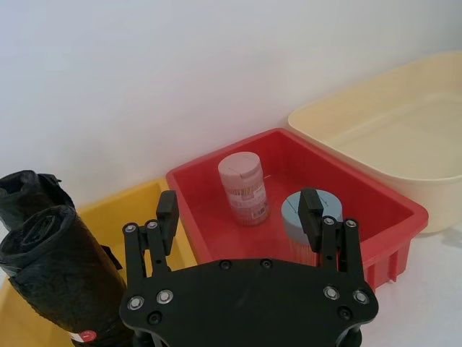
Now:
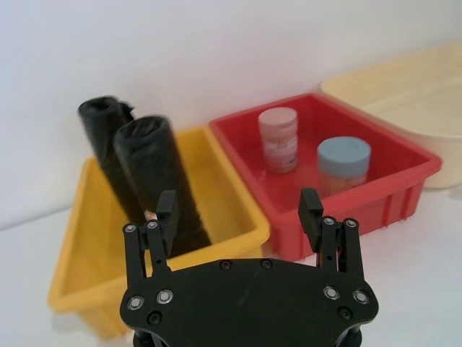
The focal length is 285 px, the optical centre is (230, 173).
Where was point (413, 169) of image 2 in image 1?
[396, 227]
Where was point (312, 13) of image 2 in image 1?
[269, 44]
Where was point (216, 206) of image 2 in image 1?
hidden
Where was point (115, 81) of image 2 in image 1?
[49, 142]
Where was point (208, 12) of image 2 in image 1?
[151, 56]
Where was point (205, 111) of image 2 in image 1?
[161, 161]
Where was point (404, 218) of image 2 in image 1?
[393, 278]
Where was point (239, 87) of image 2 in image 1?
[197, 131]
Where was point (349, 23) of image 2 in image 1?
[311, 50]
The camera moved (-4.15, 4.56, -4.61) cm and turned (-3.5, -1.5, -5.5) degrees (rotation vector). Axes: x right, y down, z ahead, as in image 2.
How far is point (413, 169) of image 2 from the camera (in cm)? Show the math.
Same point in image 1: (396, 227)
Lens distortion: small
Corrected for the turn = (396, 227) rotated by (3.5, 1.5, 5.5) degrees = (399, 226)
Shift in y = 226 - 169 = 57 px
Pixels from centre = 226 - 173 = 53 px
Depth = (focal length · move down - pixels from centre · move ahead) / shift = (285 · 4.56 - 53 · (-4.61)) / 57 = (1299.6 - (-244.33)) / 57 = 1543.93 / 57 = 27.1 cm
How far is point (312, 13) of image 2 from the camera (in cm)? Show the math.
Same point in image 1: (269, 44)
Lens distortion: small
Corrected for the turn = (269, 44) rotated by (3.5, 1.5, 5.5) degrees = (291, 27)
Shift in x = 291 - 312 = -21 px
Pixels from centre = 291 - 230 = 61 px
Depth = (focal length · move right - pixels from centre · move ahead) / shift = (285 · (-4.15) - 61 · (-4.61)) / (-21) = (-1182.75 - (-281.21)) / (-21) = -901.54 / (-21) = 42.9 cm
